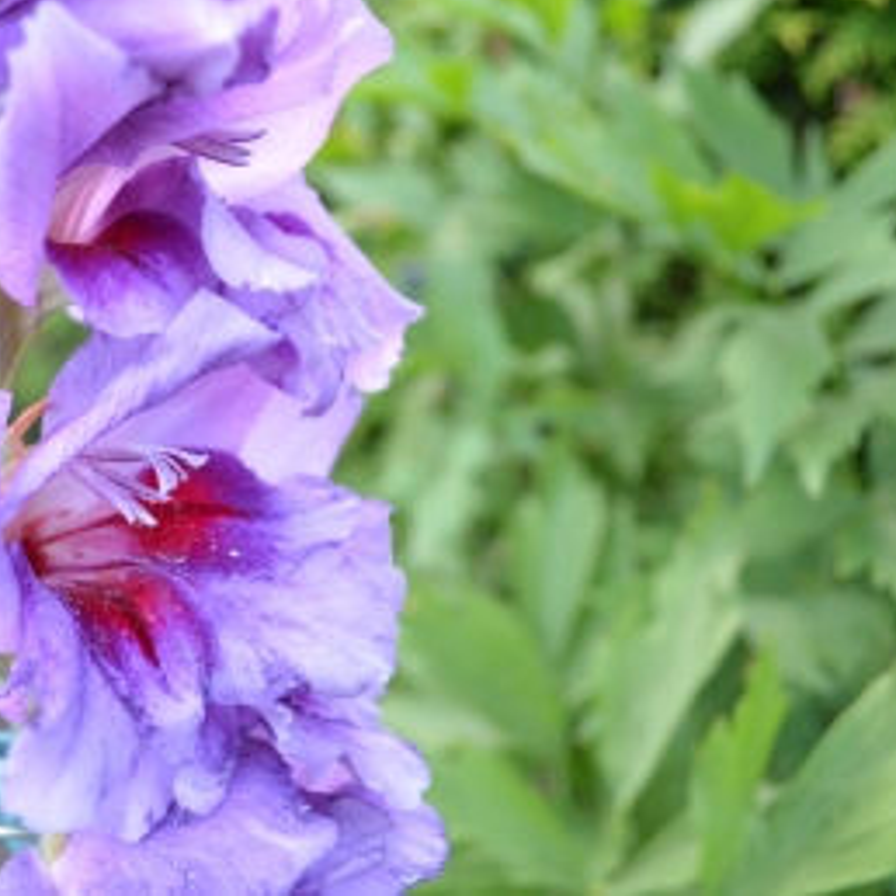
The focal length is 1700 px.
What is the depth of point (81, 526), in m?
0.29
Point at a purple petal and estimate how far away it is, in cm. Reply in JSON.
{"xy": [182, 630], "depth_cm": 27.0}
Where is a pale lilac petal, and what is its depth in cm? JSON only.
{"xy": [43, 137], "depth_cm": 25.1}
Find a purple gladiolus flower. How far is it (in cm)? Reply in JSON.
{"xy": [109, 564], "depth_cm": 28.6}
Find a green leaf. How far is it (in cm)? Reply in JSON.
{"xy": [665, 661], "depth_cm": 45.8}
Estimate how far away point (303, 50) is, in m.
0.28
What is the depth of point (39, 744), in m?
0.25
